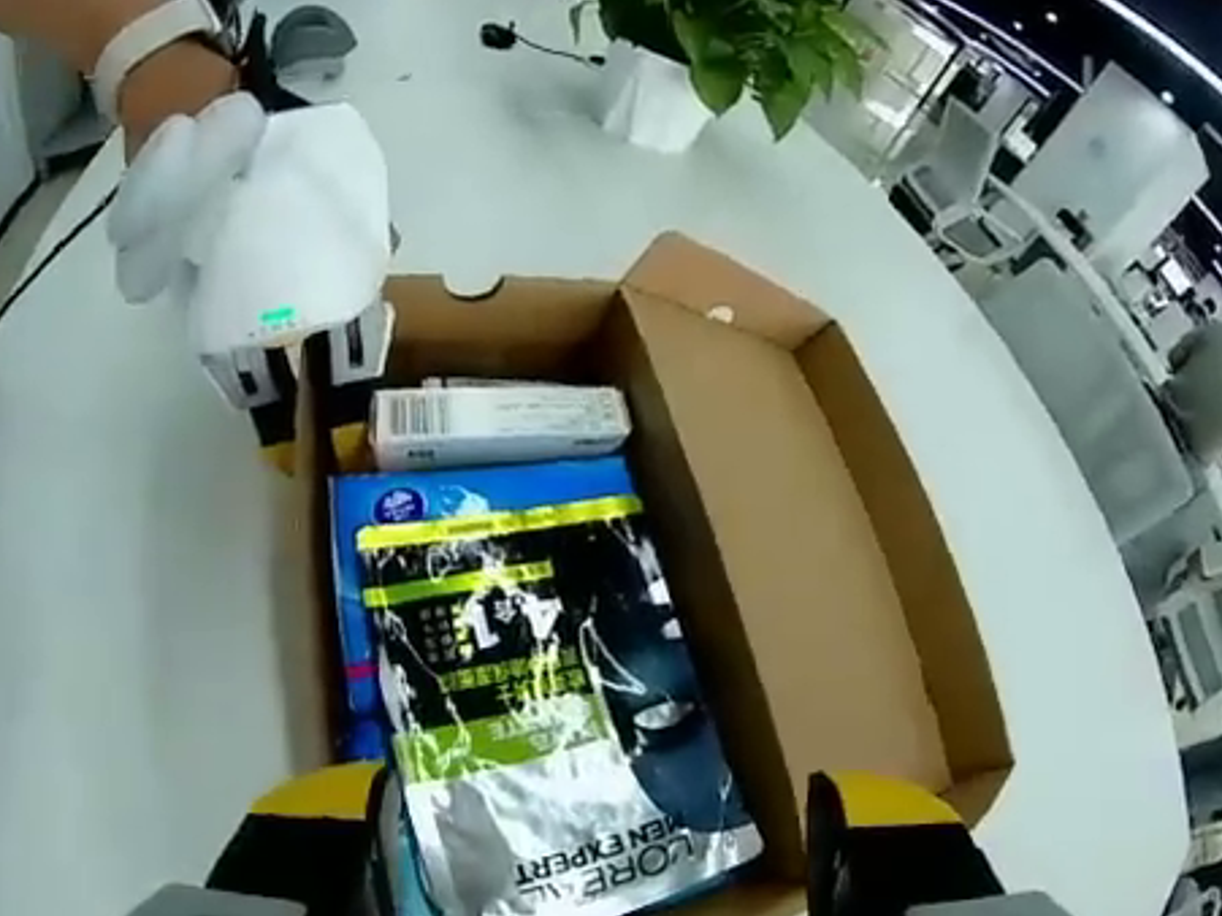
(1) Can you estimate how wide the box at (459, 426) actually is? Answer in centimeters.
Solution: 4
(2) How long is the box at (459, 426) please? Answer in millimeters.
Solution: 118
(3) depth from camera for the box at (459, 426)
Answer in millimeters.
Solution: 244
